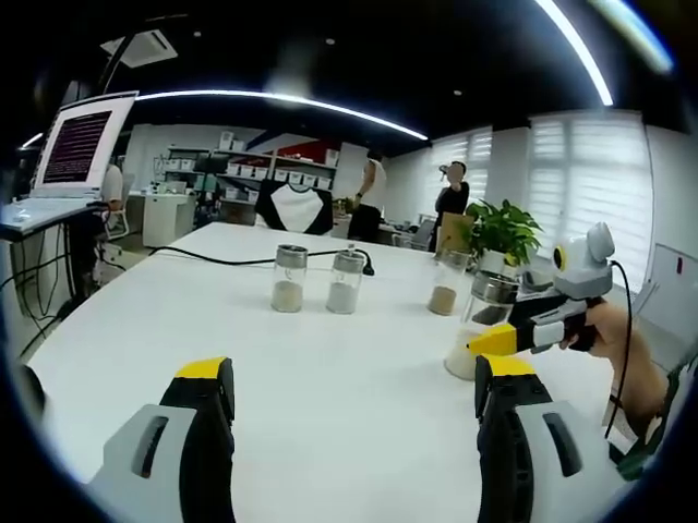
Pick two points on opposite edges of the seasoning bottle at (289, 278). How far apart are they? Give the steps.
True size ≈ 4.1 cm
Edge pixels: (274, 277), (304, 280)
Apparent size = √((304 - 274)² + (280 - 277)²) = 30 px
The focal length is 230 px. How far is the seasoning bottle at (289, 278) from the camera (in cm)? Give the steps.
Distance = focal length · true size / apparent size = 230 · 4.1 / 30 = 31.4 cm
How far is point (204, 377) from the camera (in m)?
0.072
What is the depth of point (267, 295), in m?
0.346
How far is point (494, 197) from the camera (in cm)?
248.9
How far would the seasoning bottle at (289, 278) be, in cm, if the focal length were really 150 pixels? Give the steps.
Distance = focal length · true size / apparent size = 150 · 4.1 / 30 = 20.5 cm
